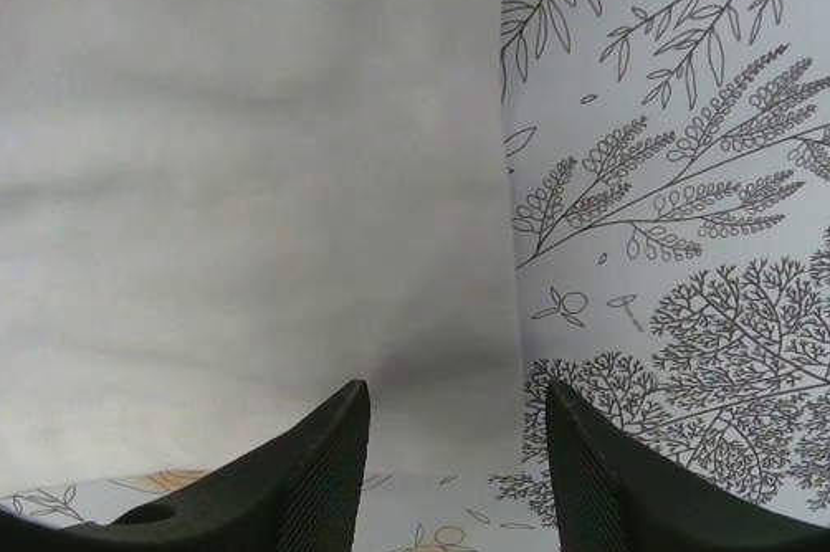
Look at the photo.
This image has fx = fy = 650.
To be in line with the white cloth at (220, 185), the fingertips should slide 4.8 cm left.
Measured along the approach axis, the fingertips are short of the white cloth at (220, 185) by 2.4 cm.
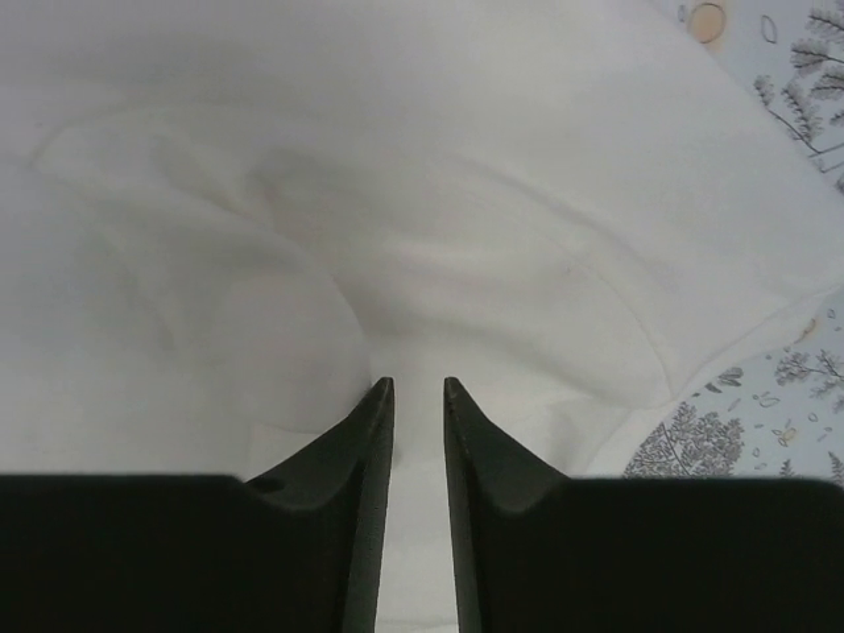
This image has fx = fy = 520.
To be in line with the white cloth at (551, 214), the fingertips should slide 4.2 cm right.
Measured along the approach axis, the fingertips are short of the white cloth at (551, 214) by 5.2 cm.
